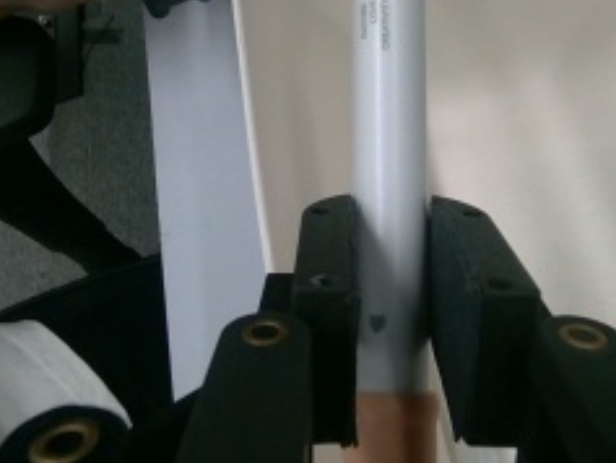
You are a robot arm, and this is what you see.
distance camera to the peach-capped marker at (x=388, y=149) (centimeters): 9.5
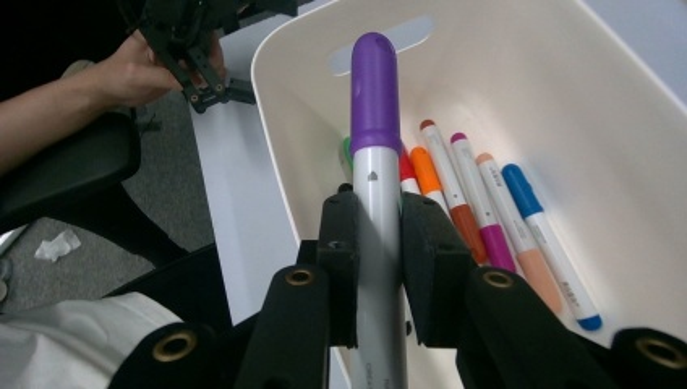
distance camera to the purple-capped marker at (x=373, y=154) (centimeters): 10.7
